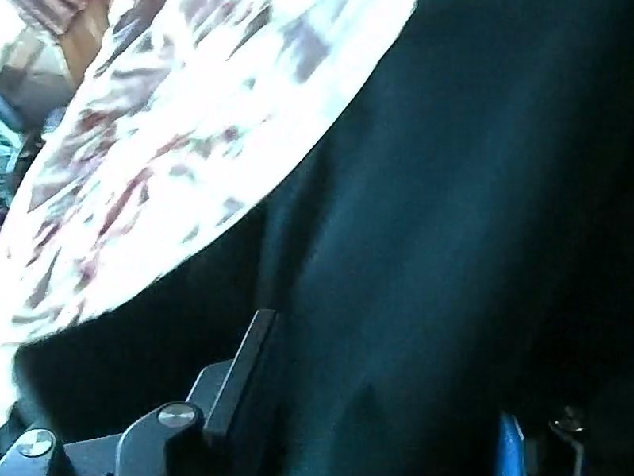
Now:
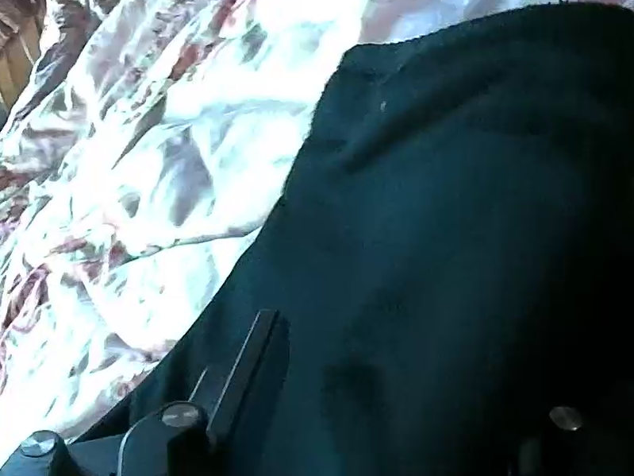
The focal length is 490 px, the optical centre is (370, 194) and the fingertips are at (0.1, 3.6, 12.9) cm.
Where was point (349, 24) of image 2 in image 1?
out of view
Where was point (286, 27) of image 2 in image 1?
out of view
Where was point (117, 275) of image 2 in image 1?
[232, 148]
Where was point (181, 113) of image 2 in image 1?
[290, 11]
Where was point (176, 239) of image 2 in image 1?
[300, 93]
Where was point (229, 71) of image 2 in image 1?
out of view
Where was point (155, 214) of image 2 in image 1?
[275, 81]
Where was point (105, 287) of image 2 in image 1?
[223, 157]
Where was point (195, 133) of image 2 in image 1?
[311, 16]
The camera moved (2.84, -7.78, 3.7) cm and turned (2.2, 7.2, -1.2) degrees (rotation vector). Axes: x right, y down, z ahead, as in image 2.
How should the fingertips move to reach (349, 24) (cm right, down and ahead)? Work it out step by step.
Same point in image 1: out of view, so can't triangulate
Depth ~ 23.0 cm
Right of the camera ~ -1.0 cm
Down from the camera ~ -8.3 cm
Offset = (right, down, depth) - fingertips = (-1.0, -8.3, 23.0) - (0.1, 3.6, 12.9) = (-1.1, -11.9, 10.1) cm
Would closing now pinch that exact spot? no
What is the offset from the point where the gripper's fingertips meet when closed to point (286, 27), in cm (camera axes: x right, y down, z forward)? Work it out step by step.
Same point in image 1: out of view, so can't triangulate
Depth ~ 28.7 cm
Right of the camera ~ -5.1 cm
Down from the camera ~ -10.3 cm
Offset = (right, down, depth) - fingertips = (-5.1, -10.3, 28.7) - (0.1, 3.6, 12.9) = (-5.2, -13.9, 15.8) cm
Would closing now pinch that exact spot? no
